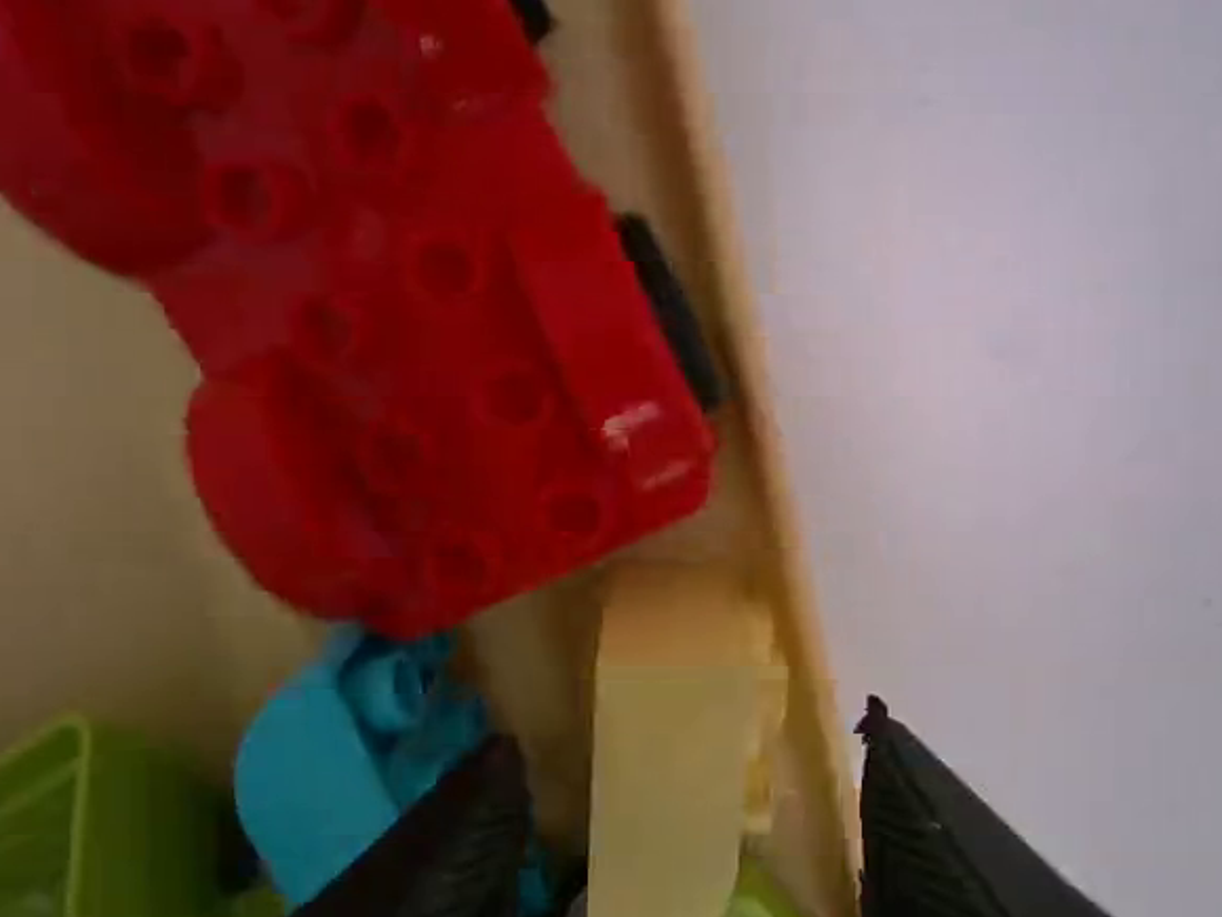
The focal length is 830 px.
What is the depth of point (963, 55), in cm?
11.0
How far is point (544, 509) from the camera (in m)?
0.10
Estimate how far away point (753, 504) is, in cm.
12.3
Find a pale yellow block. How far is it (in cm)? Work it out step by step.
Position in the image: (683, 644)
Edge pixels: (595, 763), (746, 775)
Apparent span = sqrt((746 - 595)**2 + (775 - 763)**2) = 151 px
Actual span ~ 1.9 cm
Depth = focal length * actual span / apparent span = 830 * 1.9 / 151 = 10.4 cm
